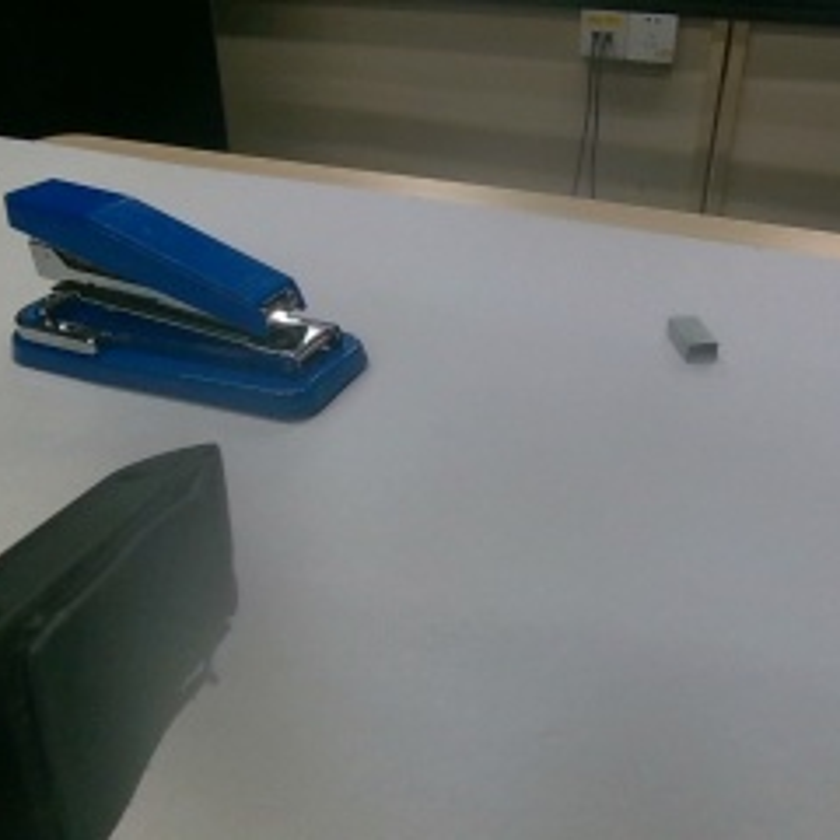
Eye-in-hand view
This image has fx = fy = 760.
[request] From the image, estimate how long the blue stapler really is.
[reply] About 127 millimeters
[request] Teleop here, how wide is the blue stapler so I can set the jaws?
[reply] About 58 millimeters
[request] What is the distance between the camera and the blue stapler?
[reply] About 272 millimeters
